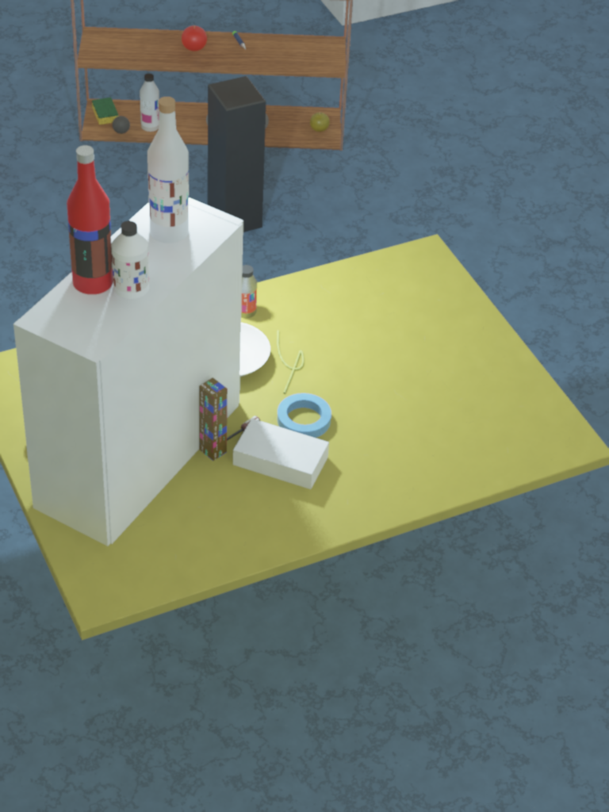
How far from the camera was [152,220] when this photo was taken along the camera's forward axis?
3.24 m

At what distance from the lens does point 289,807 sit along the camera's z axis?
370.9cm

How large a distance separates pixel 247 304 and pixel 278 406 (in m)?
0.32

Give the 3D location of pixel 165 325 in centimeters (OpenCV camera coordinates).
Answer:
(-26.2, -15.2, 319.5)

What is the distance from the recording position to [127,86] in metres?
5.62

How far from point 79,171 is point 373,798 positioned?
5.186 feet

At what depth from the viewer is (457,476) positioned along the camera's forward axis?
11.636 ft

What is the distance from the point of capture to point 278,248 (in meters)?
5.06

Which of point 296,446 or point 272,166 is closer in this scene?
point 296,446

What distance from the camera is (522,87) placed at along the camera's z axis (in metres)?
5.71

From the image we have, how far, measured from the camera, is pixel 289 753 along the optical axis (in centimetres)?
380.7

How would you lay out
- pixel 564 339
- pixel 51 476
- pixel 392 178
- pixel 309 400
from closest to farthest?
1. pixel 51 476
2. pixel 309 400
3. pixel 564 339
4. pixel 392 178

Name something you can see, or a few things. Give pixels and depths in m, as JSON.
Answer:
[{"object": "bottle", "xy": [130, 262], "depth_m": 3.083}]

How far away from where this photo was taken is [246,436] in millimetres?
3540

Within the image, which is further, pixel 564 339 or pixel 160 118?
pixel 564 339

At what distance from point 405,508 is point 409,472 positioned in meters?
0.10

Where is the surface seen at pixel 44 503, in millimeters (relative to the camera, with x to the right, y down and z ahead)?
(-521, 197, 3403)

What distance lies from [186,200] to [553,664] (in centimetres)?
151.5
